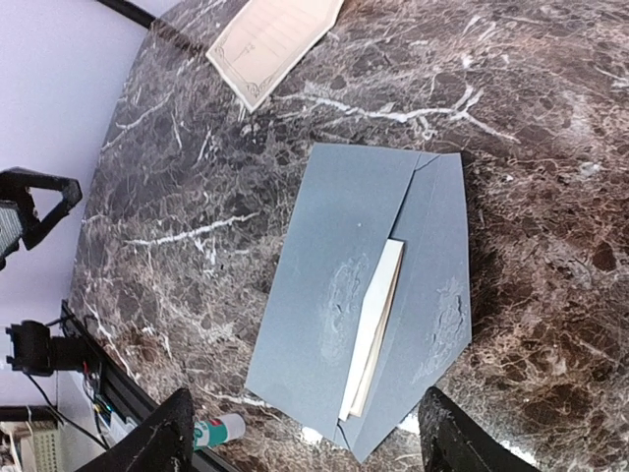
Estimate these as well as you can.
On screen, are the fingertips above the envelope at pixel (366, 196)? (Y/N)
N
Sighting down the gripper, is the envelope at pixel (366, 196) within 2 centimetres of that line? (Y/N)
N
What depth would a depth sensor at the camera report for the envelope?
approximately 24.0 centimetres
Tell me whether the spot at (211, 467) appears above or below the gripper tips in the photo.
below
